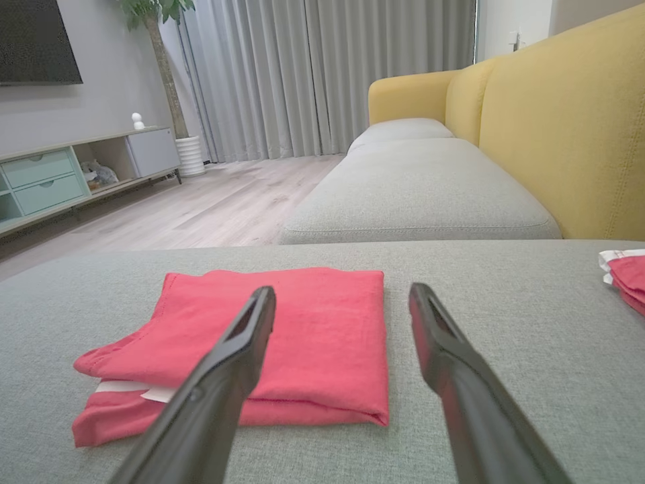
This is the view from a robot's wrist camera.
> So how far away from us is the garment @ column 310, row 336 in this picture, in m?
It's roughly 0.230 meters from the lens.
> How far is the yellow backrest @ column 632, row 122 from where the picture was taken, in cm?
The yellow backrest @ column 632, row 122 sits about 45.2 centimeters away.
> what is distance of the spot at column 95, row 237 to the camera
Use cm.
The depth is 190.2 centimeters.
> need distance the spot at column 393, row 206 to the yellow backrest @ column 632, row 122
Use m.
Approximately 0.382 meters.
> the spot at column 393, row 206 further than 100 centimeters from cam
No.
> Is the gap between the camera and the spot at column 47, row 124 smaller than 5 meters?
Yes.
